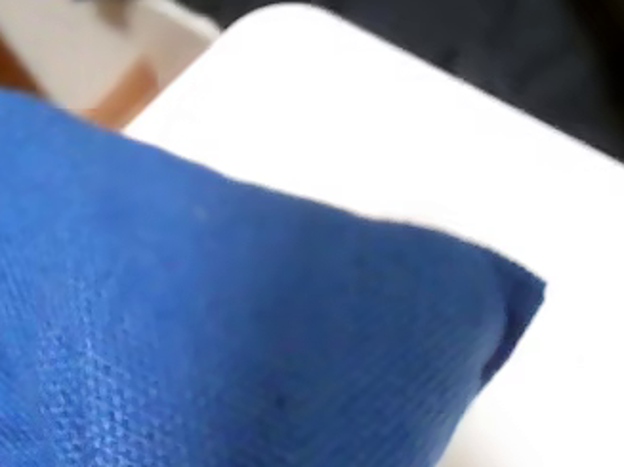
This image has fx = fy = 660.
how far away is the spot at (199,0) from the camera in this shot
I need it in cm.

About 60.6cm.

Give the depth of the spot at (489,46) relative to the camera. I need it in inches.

About 17.3in.

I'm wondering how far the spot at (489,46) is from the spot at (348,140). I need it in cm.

About 22.3cm.

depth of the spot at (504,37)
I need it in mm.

About 429mm.

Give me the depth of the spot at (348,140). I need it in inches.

About 10.1in.

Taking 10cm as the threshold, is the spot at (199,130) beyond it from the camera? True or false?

True.

